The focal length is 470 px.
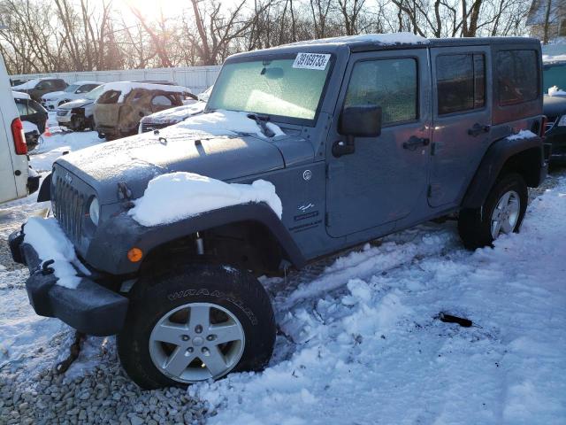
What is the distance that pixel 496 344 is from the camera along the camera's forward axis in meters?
3.01

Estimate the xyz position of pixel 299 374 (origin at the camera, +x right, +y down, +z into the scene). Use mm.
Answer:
(96, 951, 2756)

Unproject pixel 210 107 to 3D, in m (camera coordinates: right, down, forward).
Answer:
(-0.64, -0.92, 4.14)

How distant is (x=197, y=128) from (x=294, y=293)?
151 centimetres

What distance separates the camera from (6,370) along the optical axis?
9.82 feet

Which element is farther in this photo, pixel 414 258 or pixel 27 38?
pixel 27 38

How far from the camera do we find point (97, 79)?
31.8m

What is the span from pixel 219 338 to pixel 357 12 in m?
31.3

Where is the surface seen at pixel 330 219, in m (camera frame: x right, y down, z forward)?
(0.32, 0.05, 3.20)

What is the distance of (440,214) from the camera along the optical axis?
405 centimetres

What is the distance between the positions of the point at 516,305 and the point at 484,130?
1.53 meters

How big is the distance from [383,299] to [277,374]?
3.69 feet

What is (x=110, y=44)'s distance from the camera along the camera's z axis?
140 ft

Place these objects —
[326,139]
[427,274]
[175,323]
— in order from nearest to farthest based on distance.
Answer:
[175,323] < [326,139] < [427,274]

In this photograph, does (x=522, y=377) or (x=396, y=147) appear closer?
(x=522, y=377)

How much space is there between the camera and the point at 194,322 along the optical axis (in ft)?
8.48

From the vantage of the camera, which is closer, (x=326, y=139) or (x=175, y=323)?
(x=175, y=323)

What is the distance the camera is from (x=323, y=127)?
3.07m

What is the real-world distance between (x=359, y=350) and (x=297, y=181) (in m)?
1.14

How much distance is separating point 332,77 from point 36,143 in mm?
7832

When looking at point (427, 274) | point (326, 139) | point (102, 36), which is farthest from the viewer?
point (102, 36)

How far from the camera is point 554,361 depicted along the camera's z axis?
2805 millimetres

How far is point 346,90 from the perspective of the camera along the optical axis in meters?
3.18
